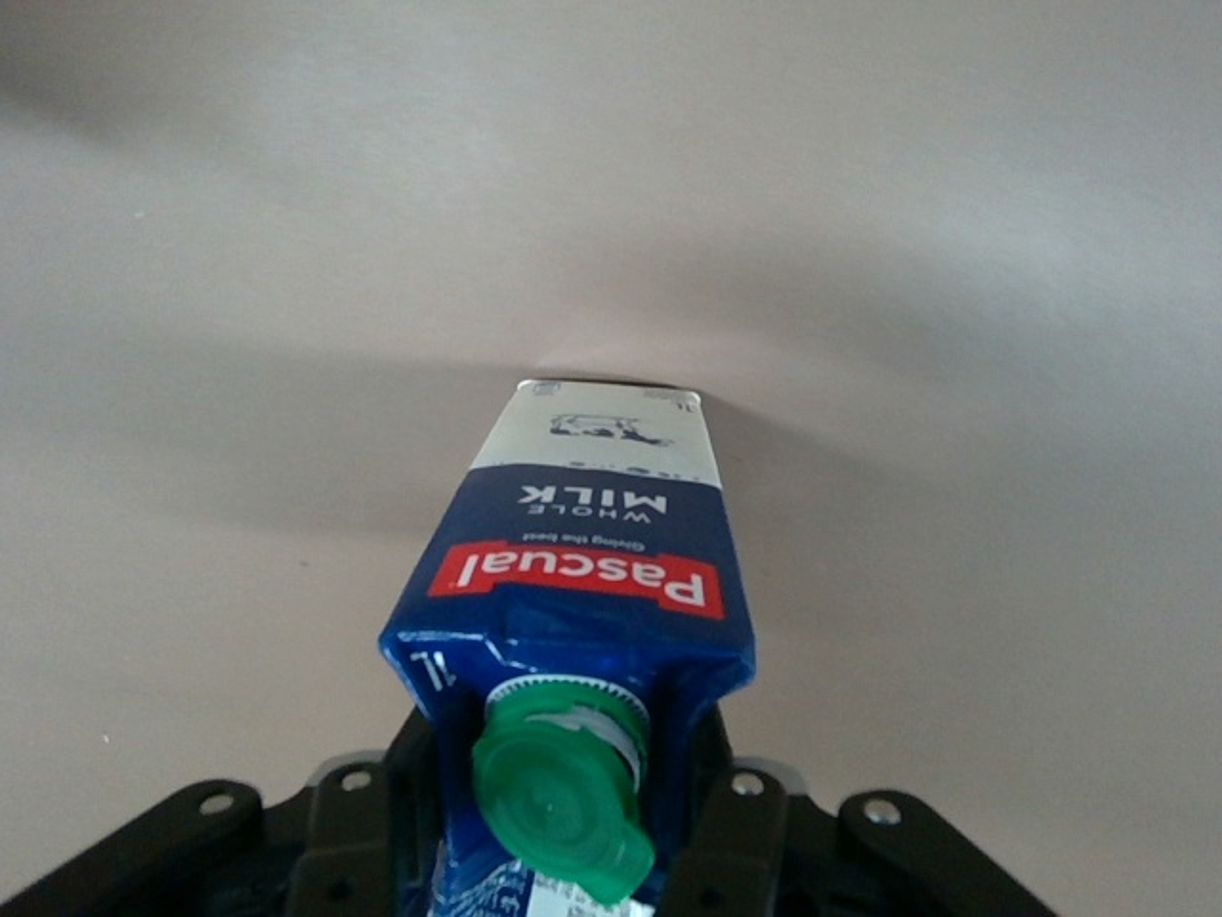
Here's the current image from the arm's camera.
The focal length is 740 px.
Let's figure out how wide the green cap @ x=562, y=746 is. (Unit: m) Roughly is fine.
0.03 metres
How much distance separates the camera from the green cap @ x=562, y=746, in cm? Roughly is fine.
11 centimetres
